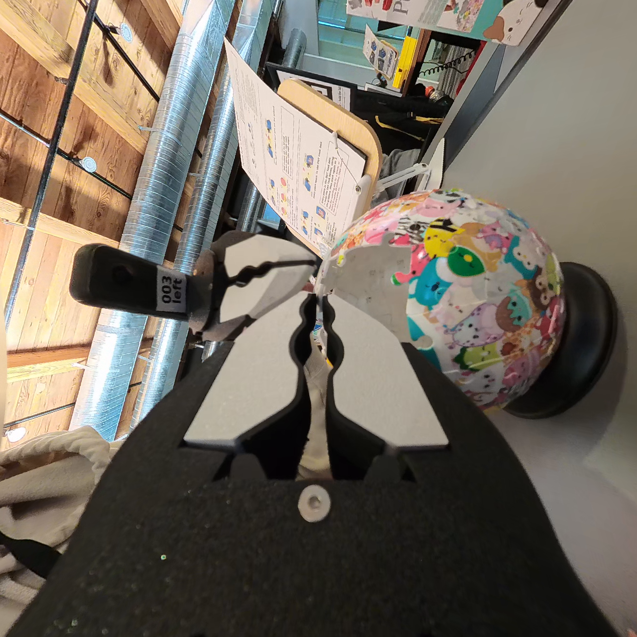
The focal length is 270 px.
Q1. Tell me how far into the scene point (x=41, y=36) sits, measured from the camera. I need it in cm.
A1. 179.1 cm from the camera.

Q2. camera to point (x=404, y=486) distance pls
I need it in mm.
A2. That's 52 mm.

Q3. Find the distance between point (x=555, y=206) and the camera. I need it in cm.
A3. About 16.9 cm.

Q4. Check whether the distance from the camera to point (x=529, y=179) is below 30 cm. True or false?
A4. true

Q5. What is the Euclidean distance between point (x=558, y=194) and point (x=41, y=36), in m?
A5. They're about 3.151 m apart.

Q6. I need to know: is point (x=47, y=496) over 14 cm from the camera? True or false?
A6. true

